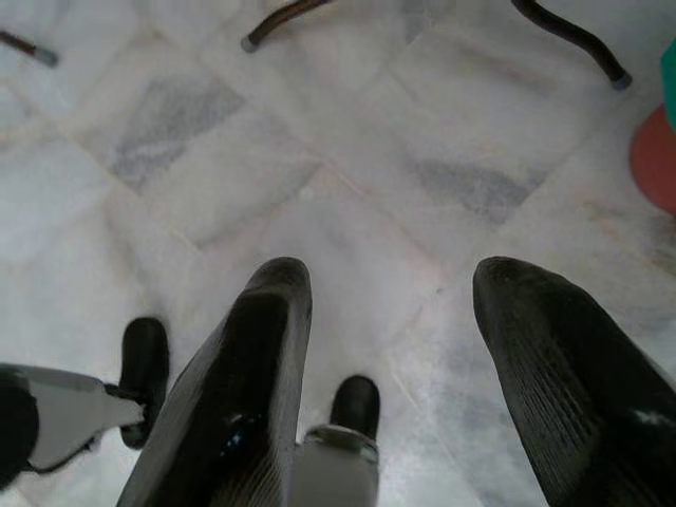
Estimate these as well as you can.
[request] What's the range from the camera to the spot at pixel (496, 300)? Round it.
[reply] 3in
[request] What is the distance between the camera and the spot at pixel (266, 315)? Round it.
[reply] 3in
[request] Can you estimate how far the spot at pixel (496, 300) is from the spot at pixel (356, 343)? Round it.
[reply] 23in
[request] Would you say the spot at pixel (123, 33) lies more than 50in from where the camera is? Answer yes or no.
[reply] No
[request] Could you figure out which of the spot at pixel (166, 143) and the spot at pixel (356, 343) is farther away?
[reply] The spot at pixel (166, 143)
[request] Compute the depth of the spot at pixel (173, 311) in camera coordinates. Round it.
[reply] 27in
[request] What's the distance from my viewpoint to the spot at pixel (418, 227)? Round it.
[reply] 27in
